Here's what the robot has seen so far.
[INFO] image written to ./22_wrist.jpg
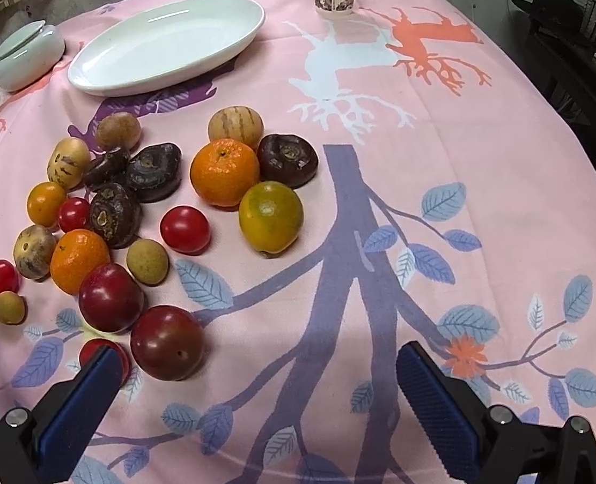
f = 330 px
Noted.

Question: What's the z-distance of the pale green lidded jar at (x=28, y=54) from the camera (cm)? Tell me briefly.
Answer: About 32.1 centimetres.

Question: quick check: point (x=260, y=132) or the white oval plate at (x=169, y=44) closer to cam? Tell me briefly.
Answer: Closer: point (x=260, y=132)

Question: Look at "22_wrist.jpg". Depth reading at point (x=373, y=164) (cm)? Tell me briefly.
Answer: Close to 24.2 centimetres.

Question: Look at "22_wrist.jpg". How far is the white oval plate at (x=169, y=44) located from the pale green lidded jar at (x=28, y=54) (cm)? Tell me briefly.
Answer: Best guess: 25.3 centimetres.

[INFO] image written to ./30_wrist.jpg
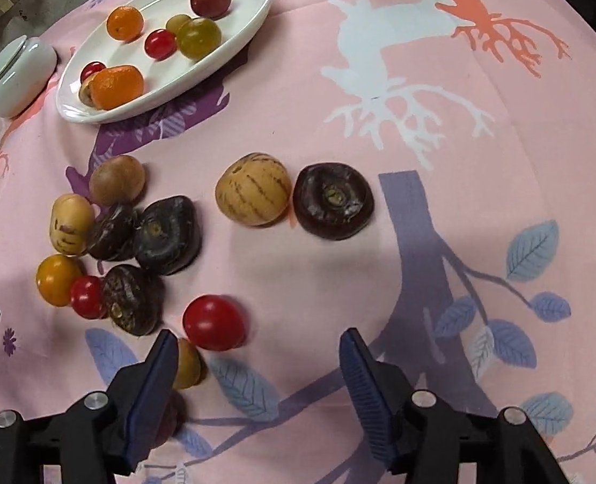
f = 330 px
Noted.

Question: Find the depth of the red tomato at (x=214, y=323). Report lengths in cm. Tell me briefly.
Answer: Close to 15.7 centimetres.

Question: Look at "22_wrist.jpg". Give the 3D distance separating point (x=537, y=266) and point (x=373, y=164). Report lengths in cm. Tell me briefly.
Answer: About 14.7 centimetres.

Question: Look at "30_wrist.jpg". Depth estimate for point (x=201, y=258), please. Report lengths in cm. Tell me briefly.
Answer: Looks like 19.3 centimetres.

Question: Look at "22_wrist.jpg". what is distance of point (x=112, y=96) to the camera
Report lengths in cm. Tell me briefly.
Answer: Looks like 28.4 centimetres.

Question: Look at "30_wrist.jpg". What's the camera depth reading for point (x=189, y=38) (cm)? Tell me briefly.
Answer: Approximately 22.2 centimetres.

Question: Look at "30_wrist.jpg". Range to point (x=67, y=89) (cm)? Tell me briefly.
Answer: I'd estimate 26.8 centimetres.

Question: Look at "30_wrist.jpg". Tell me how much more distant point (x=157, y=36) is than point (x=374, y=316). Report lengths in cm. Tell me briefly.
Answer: That's about 8.4 centimetres.

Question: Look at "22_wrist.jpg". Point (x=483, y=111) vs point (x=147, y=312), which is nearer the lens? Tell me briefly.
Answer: Pretty sure it's point (x=147, y=312).

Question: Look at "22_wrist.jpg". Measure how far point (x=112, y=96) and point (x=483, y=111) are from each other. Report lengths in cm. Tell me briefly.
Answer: It comes to 37.6 centimetres.

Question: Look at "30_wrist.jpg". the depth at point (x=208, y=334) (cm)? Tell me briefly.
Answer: That's 15.7 centimetres.

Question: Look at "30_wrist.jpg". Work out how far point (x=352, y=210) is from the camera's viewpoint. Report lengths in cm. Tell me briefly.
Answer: 16.7 centimetres, roughly.

